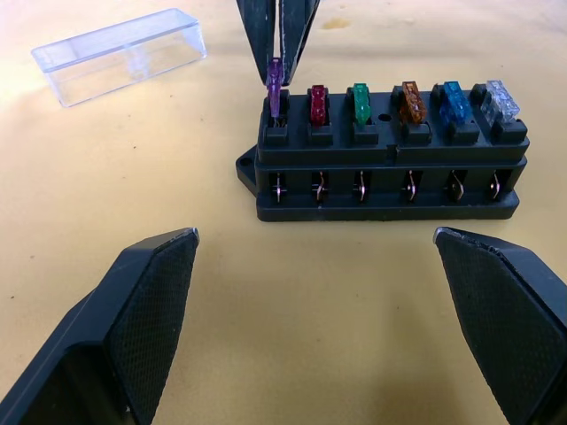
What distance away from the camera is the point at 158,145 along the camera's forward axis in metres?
0.164

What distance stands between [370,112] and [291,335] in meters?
0.081

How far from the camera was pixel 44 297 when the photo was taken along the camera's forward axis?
11.4 centimetres

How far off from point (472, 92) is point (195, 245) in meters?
0.113

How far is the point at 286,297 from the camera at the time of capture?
112 millimetres

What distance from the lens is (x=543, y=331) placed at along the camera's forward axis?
6.0 cm

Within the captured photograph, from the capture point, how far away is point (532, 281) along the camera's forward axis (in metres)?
0.065

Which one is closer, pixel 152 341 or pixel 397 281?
pixel 152 341

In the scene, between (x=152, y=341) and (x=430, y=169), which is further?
(x=430, y=169)

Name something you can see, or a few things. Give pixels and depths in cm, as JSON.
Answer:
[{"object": "small black rectangular fuse box", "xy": [390, 168], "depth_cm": 11.9}]

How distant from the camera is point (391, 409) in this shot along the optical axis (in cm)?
8.9

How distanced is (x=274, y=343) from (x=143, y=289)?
4.9 centimetres

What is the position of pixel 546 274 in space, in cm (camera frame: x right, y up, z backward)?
(5.1, -1.3, -6.7)

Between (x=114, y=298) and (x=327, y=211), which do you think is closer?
(x=114, y=298)

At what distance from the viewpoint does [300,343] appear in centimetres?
10.2

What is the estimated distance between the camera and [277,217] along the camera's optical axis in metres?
0.130

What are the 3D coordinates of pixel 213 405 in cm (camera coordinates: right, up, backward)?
(-1.8, -5.2, -9.2)

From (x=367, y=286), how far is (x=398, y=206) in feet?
0.105
